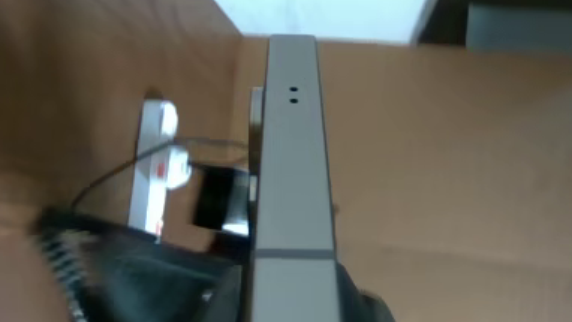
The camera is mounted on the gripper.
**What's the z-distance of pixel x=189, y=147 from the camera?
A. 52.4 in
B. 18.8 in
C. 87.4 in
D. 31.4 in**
D.

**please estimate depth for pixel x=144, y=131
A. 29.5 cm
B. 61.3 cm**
B.

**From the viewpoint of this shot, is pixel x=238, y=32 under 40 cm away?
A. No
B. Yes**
A.

